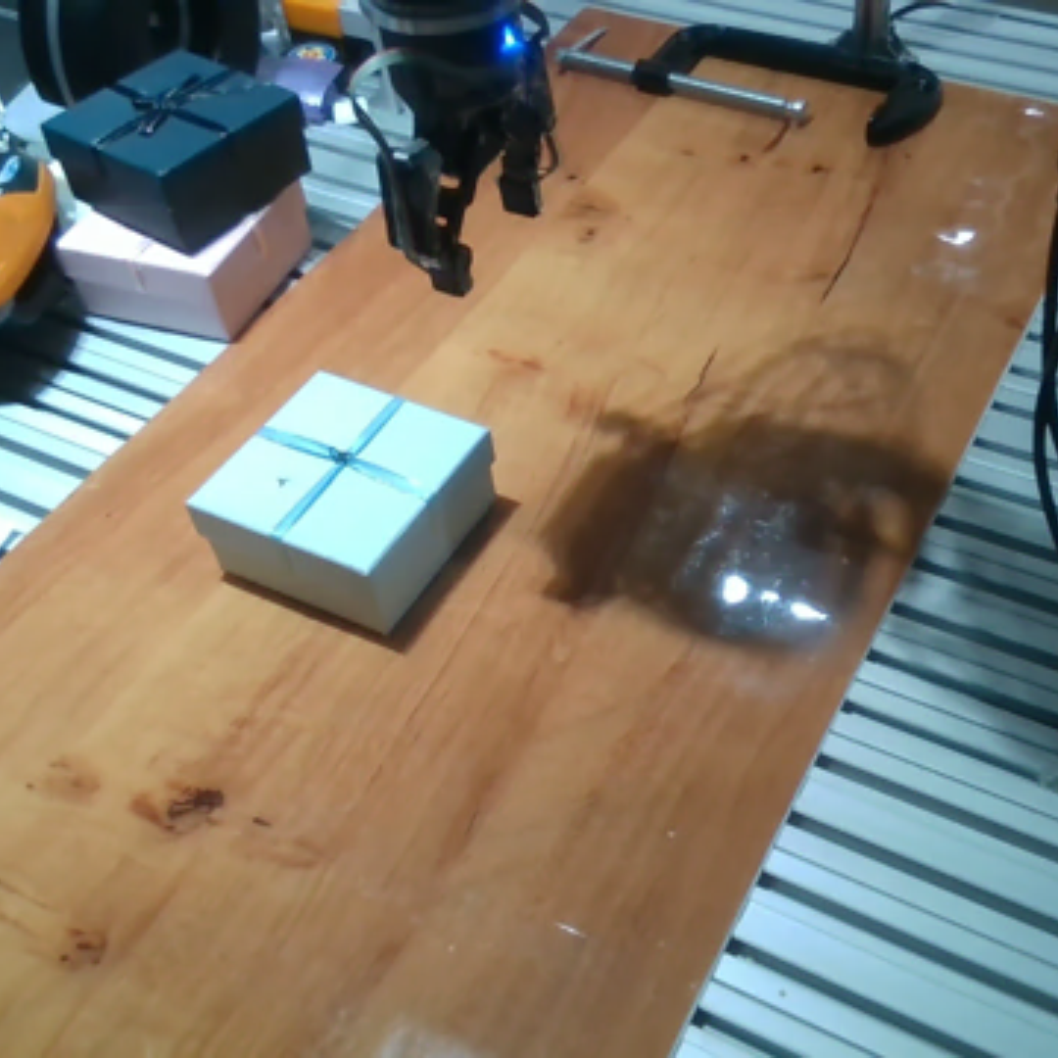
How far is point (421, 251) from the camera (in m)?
0.76
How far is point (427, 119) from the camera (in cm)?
73.4
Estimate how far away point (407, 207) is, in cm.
74.1
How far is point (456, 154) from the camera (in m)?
0.76
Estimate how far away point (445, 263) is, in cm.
78.7
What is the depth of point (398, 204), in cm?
74.3
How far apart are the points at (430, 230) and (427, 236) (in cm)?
0.4
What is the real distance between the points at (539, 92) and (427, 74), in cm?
11.3
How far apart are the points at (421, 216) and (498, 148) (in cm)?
8.1
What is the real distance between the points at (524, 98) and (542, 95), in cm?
1.2
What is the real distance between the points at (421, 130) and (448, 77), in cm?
4.0
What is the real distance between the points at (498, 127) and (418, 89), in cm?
6.8
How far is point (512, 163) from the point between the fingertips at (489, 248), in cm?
5.5
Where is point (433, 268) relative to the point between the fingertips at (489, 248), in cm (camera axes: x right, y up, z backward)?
-2.6, -2.2, 4.9
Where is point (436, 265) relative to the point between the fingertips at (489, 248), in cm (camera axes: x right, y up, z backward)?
-2.4, -2.1, 5.2
